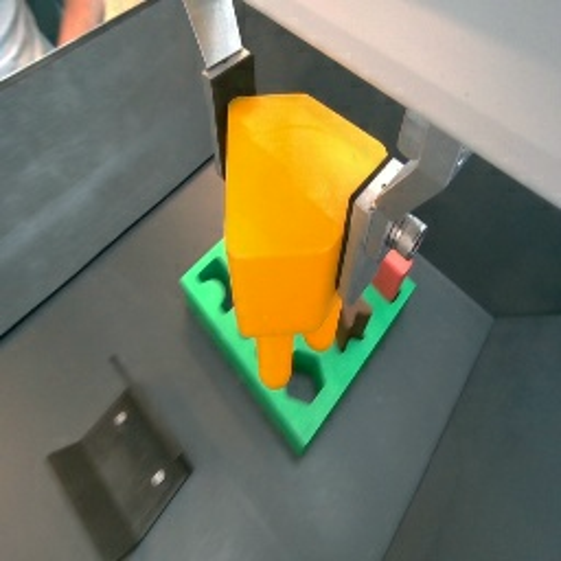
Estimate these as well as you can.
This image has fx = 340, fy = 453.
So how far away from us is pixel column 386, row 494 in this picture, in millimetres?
Approximately 409 mm
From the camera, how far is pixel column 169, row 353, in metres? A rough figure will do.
Approximately 0.47 m
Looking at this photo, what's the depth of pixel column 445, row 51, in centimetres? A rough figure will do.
Approximately 6 cm
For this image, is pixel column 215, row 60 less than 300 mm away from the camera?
Yes
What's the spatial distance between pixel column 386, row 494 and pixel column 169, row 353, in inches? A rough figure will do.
Approximately 12 in
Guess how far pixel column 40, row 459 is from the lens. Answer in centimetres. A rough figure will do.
Approximately 41 cm
